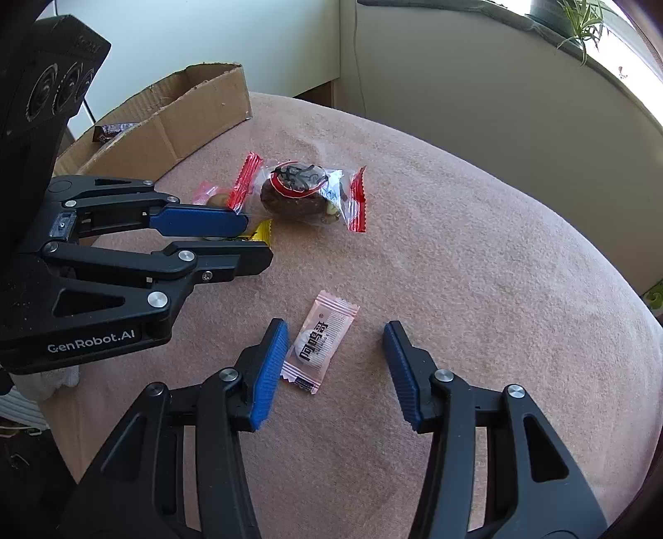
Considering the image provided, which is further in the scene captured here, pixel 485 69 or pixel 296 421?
pixel 485 69

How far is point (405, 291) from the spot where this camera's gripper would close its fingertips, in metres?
0.043

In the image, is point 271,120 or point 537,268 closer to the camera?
point 537,268

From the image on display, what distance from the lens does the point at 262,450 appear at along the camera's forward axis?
9.2cm

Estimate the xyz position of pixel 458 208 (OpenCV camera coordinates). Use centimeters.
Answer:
(8.9, -3.7, 16.1)

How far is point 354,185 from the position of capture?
148mm

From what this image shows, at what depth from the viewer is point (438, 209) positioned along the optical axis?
0.528ft

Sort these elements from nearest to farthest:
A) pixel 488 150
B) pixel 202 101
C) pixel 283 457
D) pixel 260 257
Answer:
pixel 283 457
pixel 260 257
pixel 202 101
pixel 488 150

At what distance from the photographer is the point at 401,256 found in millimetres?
143

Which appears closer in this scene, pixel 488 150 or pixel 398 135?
pixel 398 135

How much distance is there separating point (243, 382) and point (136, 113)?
1.230ft

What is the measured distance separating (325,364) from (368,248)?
0.069 m

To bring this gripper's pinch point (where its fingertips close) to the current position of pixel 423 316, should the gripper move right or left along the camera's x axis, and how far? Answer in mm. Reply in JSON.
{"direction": "right", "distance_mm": 46}

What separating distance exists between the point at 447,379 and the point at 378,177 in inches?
5.71

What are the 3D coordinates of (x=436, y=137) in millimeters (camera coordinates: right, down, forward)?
(263, -313, 553)

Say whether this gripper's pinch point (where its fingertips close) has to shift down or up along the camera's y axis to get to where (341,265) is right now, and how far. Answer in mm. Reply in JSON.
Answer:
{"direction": "up", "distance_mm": 34}

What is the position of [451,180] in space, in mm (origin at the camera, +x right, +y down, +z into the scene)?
(92, -62, 176)

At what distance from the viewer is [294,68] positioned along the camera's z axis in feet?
1.556

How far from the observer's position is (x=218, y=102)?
0.192 metres

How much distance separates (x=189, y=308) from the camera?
12.9cm

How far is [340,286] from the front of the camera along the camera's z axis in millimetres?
135

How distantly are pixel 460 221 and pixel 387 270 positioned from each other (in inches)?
2.60

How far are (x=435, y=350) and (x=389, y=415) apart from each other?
0.039m

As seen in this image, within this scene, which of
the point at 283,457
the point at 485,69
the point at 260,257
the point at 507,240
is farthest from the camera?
the point at 485,69

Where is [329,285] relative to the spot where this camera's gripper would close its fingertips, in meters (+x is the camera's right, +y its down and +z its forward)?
(-0.003, -0.024, 0.007)

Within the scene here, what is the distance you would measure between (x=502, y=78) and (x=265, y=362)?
2.028 ft

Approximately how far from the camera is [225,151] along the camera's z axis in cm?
20.2
